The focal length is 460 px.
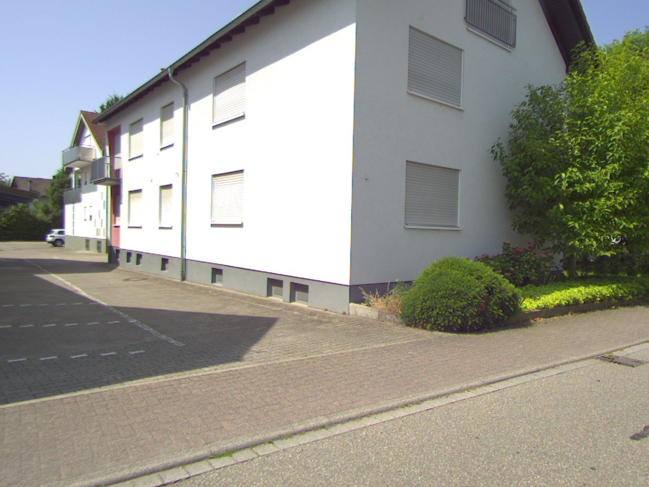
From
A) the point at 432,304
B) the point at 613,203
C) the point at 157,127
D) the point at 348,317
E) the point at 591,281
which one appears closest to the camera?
the point at 432,304

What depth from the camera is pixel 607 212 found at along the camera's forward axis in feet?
33.2

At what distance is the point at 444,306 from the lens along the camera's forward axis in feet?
23.4

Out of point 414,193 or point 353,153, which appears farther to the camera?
point 414,193

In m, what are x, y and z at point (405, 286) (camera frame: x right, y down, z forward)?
(1.52, 0.77, 8.51)

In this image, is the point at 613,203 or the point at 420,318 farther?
the point at 613,203

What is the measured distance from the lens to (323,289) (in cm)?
941

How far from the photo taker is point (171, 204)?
15.9 m

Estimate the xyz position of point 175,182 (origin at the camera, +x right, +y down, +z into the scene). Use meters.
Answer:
(-4.94, -1.96, 15.62)

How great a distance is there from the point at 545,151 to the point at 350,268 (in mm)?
5126

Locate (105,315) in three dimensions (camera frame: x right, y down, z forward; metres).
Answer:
(-4.09, 1.29, 8.82)

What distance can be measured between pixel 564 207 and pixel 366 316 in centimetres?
562

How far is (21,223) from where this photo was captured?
183 feet

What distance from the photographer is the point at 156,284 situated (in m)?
14.0

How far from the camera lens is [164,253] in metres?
16.5

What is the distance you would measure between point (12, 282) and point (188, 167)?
6.12 meters

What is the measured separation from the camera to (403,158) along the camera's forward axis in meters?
9.73

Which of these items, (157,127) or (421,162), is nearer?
(421,162)

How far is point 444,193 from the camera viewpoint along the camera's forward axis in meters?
10.6

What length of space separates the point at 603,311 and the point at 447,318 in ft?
13.3

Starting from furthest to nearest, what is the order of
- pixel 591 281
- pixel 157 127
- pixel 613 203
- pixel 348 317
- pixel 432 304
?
pixel 157 127
pixel 591 281
pixel 613 203
pixel 348 317
pixel 432 304

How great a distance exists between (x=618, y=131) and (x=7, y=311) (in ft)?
42.4

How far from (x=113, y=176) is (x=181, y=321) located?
17.6 m
